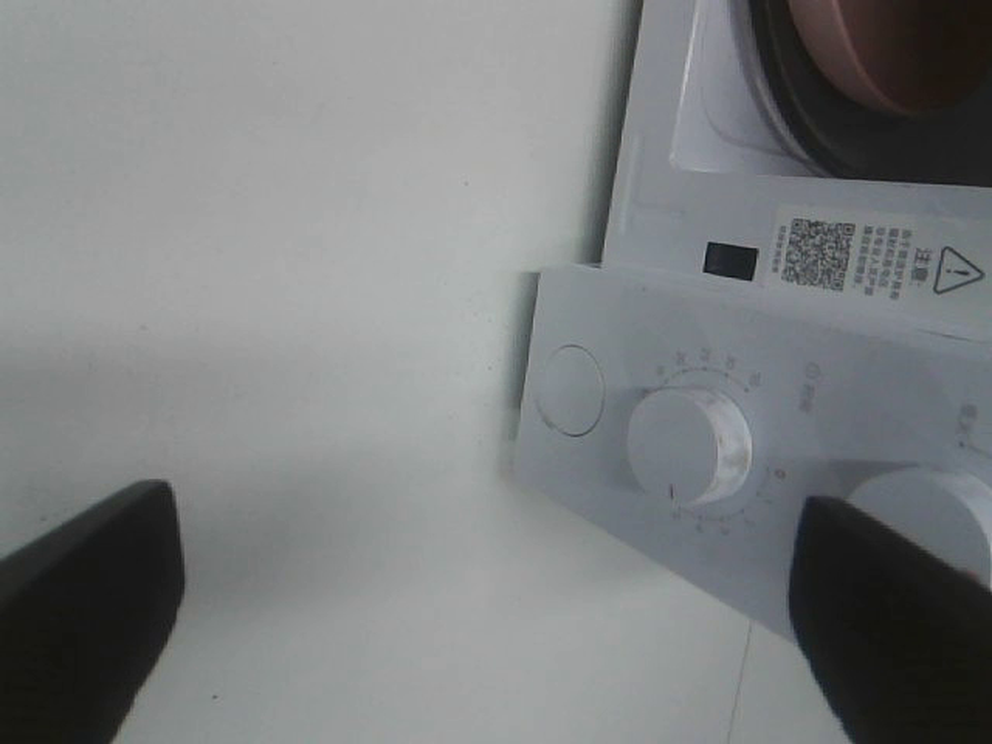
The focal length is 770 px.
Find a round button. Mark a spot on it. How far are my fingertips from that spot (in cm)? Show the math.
Where the fingertips would meet: at (498, 545), depth ≈ 12.0 cm
Round button: at (569, 391), depth ≈ 30.2 cm
Forward = object depth - fingertip depth = 30.2 - 12.0 = 18.2 cm
Right of the fingertips ≈ 2.8 cm
Down from the fingertips ≈ -1.3 cm
Straight-line distance = √(forward² + right² + down²) = √(18.2² + 2.8² + (-1.3)²) = 18.5 cm
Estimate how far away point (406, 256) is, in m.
0.287
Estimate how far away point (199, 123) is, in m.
0.234
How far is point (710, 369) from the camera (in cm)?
24.7
